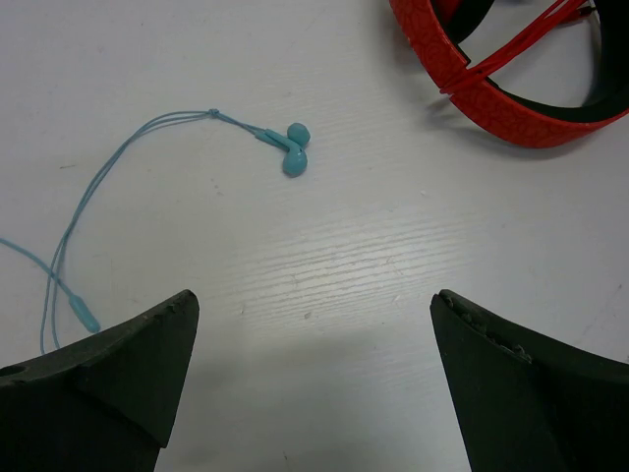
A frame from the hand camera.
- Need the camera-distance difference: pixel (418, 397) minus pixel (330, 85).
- Approximately -4.0 cm.
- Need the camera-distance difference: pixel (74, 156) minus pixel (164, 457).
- Approximately 3.3 cm.
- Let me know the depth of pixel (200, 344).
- The camera is 22.1 cm from pixel (200, 344).
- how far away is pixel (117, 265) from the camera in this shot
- Looks like 22.7 cm.
